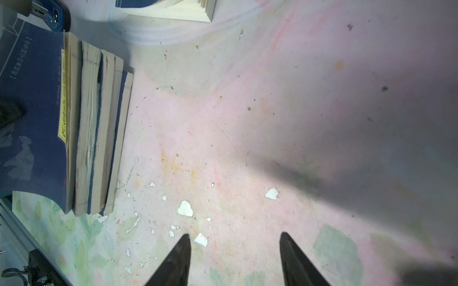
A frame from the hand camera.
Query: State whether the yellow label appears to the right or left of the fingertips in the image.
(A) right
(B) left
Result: B
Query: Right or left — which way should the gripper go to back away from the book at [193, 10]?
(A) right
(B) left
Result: A
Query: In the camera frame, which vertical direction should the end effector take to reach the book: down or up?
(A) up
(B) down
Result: A
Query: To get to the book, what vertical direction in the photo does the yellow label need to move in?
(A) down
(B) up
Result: B
